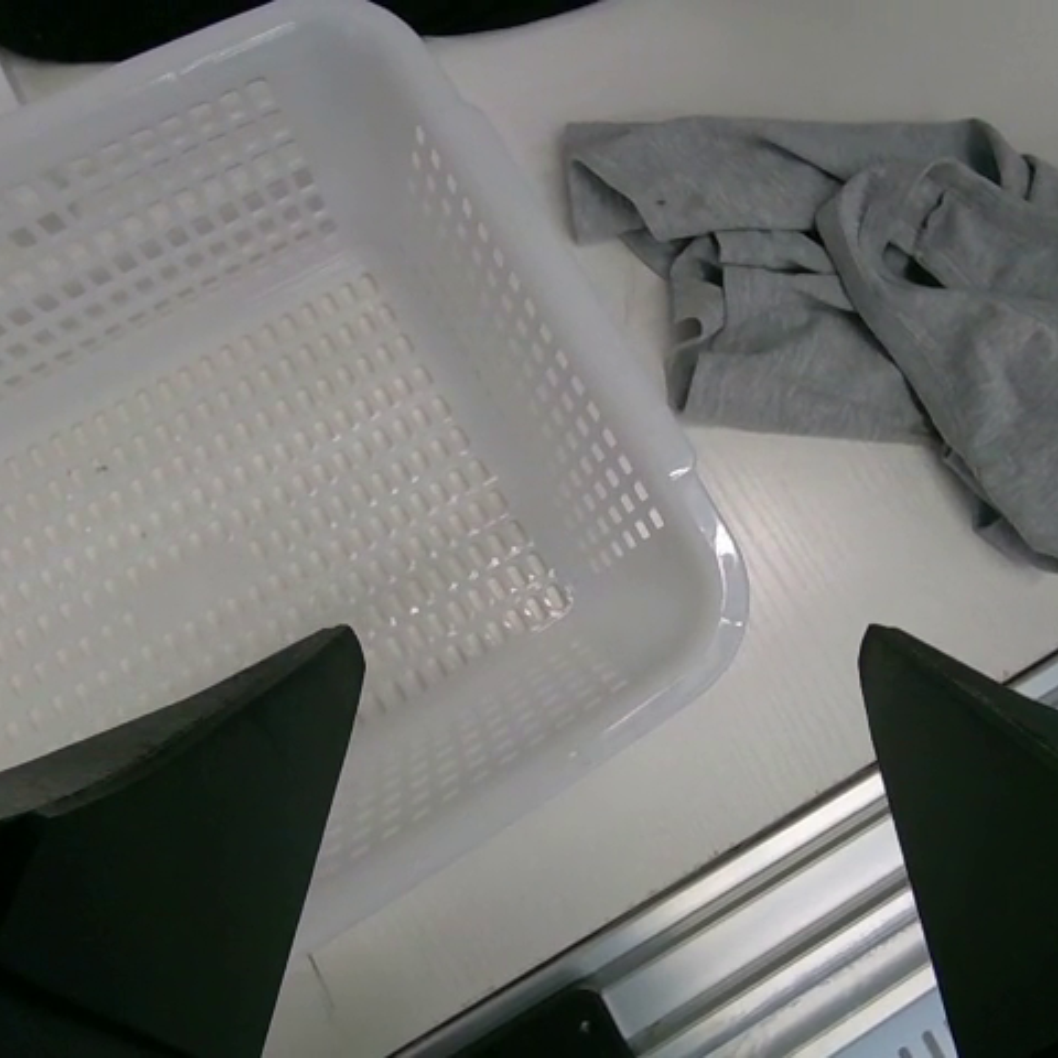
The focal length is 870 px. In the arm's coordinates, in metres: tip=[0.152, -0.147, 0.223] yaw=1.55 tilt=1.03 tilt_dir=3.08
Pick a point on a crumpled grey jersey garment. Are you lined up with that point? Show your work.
Crumpled grey jersey garment: at (966, 287)
Spot straight below the gripper: (578, 657)
Offset right in the image ≈ 0.171 m
Offset up in the image ≈ 0.163 m
Image right, in the arm's axes = (cos(yaw), sin(yaw)) = (cos(1.55), sin(1.55)) = (0.021, 1.000)
Image up, in the arm's axes = (-sin(yaw), cos(yaw)) = (-1.000, 0.021)
Move = offset right · image right + offset up · image up = 0.171 · (0.021, 1.000) + 0.163 · (-1.000, 0.021) = (-0.159, 0.174) m
Target = tip + move = (0.152, -0.147) + (-0.159, 0.174) = (-0.007, 0.027) m
Distance to move = √((-0.159)² + 0.174²) = 0.236 m
Lined up (within 0.02 m)? 0.236 ≥ 0.02, so no
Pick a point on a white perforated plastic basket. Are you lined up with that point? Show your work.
White perforated plastic basket: at (569, 287)
Spot straight below the gripper: (578, 657)
Offset right in the image ≈ -0.005 m
Offset up in the image ≈ 0.117 m
Image right, in the arm's axes = (cos(yaw), sin(yaw)) = (cos(1.55), sin(1.55)) = (0.021, 1.000)
Image up, in the arm's axes = (-sin(yaw), cos(yaw)) = (-1.000, 0.021)
Move = offset right · image right + offset up · image up = -0.005 · (0.021, 1.000) + 0.117 · (-1.000, 0.021) = (-0.117, -0.003) m
Target = tip + move = (0.152, -0.147) + (-0.117, -0.003) = (0.035, -0.150) m
Distance to move = √((-0.117)² + (-0.003)²) = 0.117 m
Lined up (within 0.02 m)? 0.117 ≥ 0.02, so no
